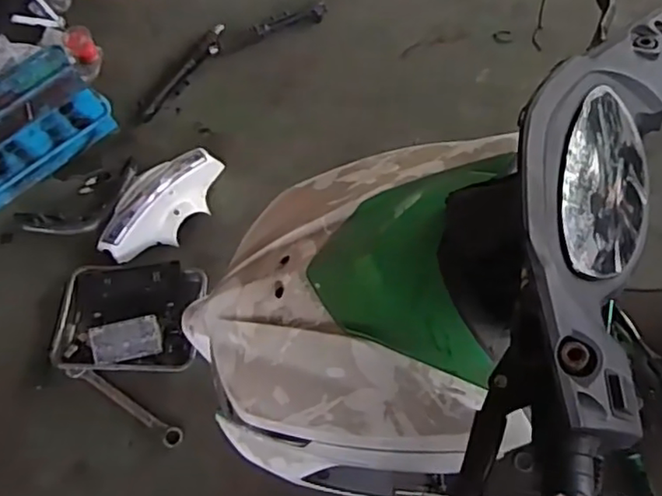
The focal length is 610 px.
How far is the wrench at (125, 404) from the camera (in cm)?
159.6
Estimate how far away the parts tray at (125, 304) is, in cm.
163.7
